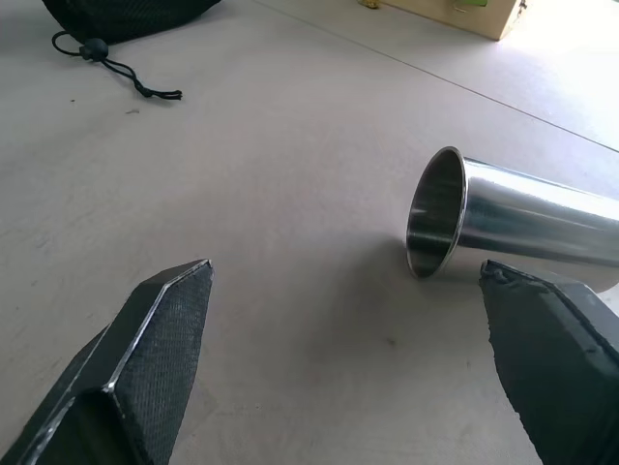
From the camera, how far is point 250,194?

approx. 208 millimetres

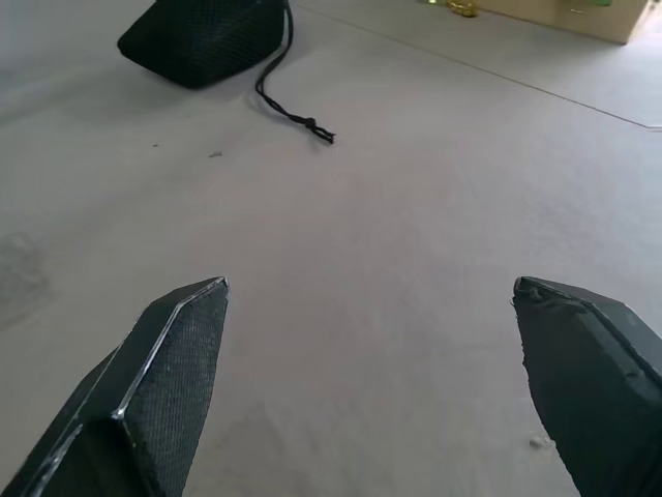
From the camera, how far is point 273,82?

approx. 298 millimetres

